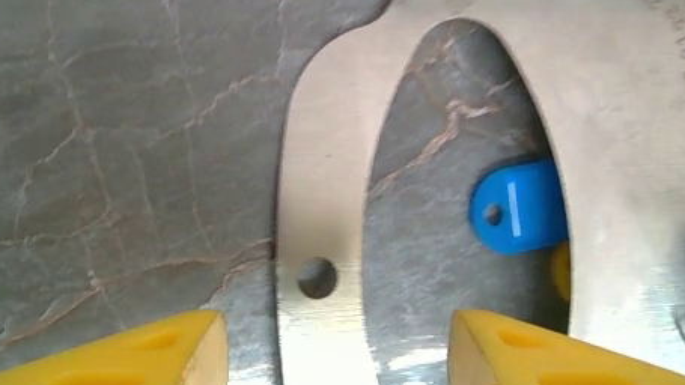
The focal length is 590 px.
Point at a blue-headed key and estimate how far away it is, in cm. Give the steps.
Position in the image: (518, 205)
Endpoints: (509, 165), (523, 251)
Apparent span = √((523 − 509)² + (251 − 165)²) = 87 px
Physical span ≈ 2.2 cm
Distance = focal length × physical span / apparent span = 590 × 2.2 / 87 = 14.9 cm
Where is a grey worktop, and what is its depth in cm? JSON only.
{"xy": [50, 27], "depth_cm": 11.1}
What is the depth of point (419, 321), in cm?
14.5
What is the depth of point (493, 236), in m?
0.149
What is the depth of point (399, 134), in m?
0.141
